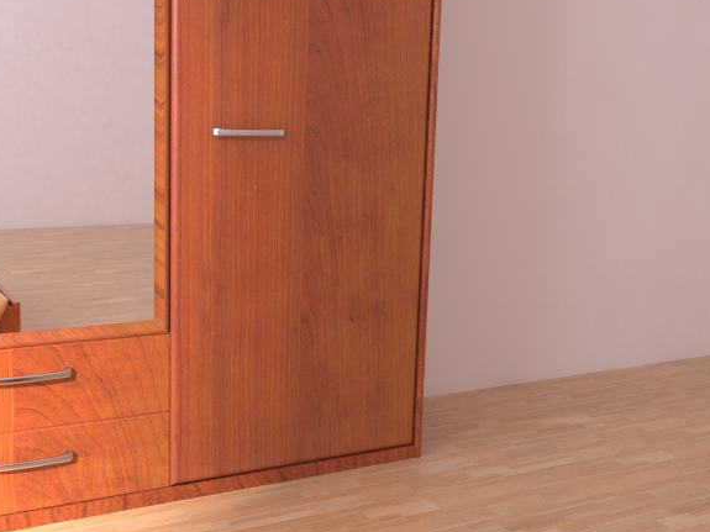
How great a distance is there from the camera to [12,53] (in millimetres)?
2371

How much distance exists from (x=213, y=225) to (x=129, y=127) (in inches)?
12.0

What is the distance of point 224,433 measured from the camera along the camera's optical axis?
277 cm

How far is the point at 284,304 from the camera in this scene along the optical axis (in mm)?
2782

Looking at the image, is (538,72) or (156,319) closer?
(156,319)

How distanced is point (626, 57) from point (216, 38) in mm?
1730

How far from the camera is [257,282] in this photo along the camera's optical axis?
2.74 m

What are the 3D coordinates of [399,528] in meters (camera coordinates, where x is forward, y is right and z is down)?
(2.60, 0.11, 0.62)

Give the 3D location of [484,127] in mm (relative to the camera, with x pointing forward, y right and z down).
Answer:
(3517, 419, -448)

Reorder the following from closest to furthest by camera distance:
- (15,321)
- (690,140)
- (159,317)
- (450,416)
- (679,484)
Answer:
1. (15,321)
2. (159,317)
3. (679,484)
4. (450,416)
5. (690,140)

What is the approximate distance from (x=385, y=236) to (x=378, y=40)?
0.51 metres

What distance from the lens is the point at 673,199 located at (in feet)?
13.0

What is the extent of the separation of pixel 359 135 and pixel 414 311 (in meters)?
0.51

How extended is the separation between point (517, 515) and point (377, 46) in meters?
1.22

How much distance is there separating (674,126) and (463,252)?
3.25 ft

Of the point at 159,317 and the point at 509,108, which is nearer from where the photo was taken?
the point at 159,317

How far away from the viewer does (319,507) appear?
272 cm

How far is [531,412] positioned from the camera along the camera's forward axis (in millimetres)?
3466

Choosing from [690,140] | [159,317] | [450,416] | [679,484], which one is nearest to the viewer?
[159,317]

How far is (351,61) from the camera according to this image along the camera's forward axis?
2.74 m

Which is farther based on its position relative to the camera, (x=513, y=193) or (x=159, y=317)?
(x=513, y=193)

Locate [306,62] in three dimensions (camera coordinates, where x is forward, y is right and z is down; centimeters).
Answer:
(269, -12, -50)

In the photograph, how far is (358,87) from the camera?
2764 millimetres
